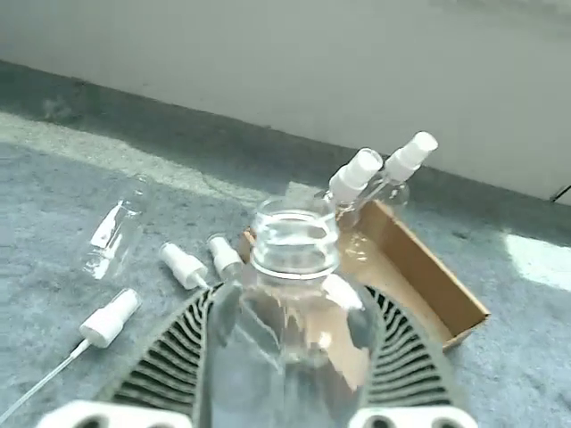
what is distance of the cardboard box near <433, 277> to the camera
around 362 mm
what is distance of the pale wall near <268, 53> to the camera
around 479 mm
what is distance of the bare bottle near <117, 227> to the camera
around 354 mm
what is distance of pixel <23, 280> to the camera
around 298 mm
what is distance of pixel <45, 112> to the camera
around 442 mm
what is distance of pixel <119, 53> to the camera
around 493 mm
